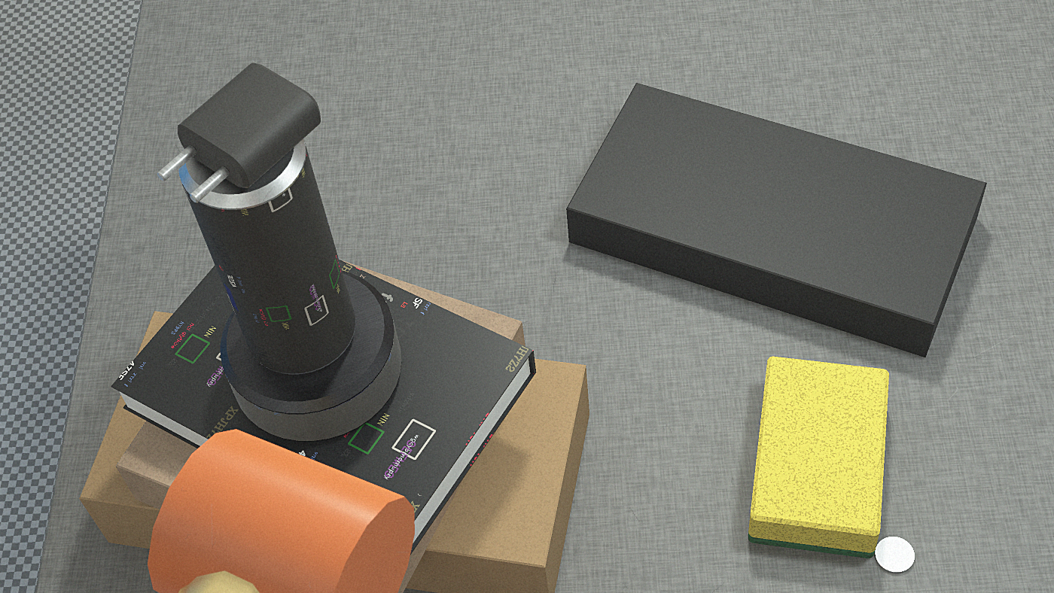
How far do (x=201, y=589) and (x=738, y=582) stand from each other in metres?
0.435

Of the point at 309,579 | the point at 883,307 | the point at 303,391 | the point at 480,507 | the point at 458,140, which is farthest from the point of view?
the point at 458,140

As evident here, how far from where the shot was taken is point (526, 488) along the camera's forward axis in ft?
2.564

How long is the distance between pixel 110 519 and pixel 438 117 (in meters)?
0.349

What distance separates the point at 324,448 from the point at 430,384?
61 millimetres

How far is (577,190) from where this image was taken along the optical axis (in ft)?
3.006

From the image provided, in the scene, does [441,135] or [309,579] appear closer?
[309,579]

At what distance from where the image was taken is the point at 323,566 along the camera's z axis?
0.414 metres

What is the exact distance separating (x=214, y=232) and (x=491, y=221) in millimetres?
340

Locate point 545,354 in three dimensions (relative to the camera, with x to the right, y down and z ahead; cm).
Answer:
(1.1, 3.4, 89.2)

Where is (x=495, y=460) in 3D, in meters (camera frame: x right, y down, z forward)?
(-0.017, 0.086, 0.792)

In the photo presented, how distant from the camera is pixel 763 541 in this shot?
80.8cm

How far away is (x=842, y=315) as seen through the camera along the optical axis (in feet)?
2.868

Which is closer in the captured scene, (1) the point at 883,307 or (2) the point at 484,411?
(2) the point at 484,411

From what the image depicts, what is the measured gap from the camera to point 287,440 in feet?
2.422

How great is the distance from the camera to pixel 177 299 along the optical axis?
0.935 m

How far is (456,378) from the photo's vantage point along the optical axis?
752mm
